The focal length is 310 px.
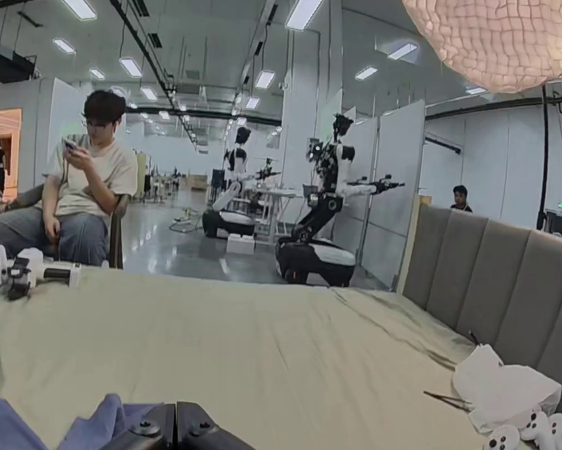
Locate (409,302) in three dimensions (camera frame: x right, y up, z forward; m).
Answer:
(0.474, -0.255, 1.069)

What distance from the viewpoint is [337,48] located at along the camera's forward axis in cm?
593.7

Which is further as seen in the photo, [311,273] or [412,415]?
[311,273]

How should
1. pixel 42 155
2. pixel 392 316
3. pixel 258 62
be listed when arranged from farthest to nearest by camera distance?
1. pixel 258 62
2. pixel 42 155
3. pixel 392 316

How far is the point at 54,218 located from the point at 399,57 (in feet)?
26.205

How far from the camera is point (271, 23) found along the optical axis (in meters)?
6.046

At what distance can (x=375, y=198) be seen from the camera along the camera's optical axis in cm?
350.6

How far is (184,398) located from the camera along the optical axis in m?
0.405

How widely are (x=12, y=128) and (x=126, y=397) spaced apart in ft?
26.079

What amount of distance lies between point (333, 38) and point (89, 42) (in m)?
5.391

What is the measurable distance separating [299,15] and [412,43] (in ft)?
12.617

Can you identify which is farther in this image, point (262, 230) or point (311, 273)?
point (262, 230)

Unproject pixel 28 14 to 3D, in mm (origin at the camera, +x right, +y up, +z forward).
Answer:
(-4833, 4968, 4323)

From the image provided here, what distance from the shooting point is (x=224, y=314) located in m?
0.743

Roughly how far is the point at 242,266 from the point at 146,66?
663.9 centimetres

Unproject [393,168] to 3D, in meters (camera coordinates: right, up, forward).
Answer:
(1.164, 0.587, 3.138)

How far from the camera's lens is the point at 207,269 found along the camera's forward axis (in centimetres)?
277.7

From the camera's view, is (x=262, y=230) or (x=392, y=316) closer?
(x=392, y=316)

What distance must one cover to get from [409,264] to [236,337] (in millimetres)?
800

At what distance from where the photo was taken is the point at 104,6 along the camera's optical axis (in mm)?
4796

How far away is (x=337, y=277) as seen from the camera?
8.942 ft

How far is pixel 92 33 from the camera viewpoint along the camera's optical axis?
215.51 inches

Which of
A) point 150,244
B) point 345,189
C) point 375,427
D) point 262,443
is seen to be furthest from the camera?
point 150,244
